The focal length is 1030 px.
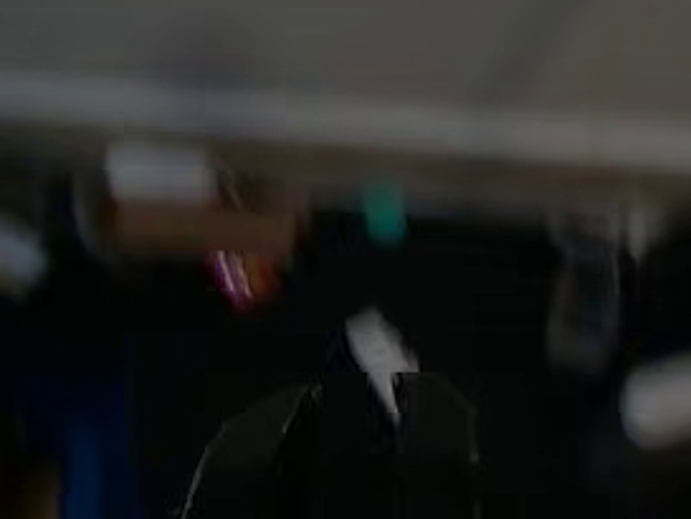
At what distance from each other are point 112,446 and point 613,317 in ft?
1.233

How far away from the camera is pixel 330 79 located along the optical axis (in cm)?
69.8

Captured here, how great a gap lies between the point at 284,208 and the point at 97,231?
144 millimetres

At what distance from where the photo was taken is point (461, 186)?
78.1 cm

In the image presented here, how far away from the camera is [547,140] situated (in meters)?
0.720

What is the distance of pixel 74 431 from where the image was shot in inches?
29.77

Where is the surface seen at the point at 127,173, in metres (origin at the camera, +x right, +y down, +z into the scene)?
(-0.167, -0.067, 0.816)

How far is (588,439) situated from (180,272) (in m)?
0.337

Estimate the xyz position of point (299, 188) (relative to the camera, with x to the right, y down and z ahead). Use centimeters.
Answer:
(-3.5, -5.6, 81.7)

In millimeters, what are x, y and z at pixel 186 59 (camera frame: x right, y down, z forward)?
(-105, -134, 699)

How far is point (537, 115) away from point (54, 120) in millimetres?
351

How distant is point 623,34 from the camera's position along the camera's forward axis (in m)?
0.609

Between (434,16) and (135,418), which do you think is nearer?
(434,16)

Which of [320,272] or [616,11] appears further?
[320,272]

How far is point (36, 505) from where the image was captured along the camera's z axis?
73.2 centimetres

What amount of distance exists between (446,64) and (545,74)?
65mm

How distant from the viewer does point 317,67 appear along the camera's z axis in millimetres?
688

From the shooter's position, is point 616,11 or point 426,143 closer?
point 616,11

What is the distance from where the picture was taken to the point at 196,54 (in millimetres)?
692

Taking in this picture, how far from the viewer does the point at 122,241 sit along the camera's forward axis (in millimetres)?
811

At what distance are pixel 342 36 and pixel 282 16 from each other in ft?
0.131
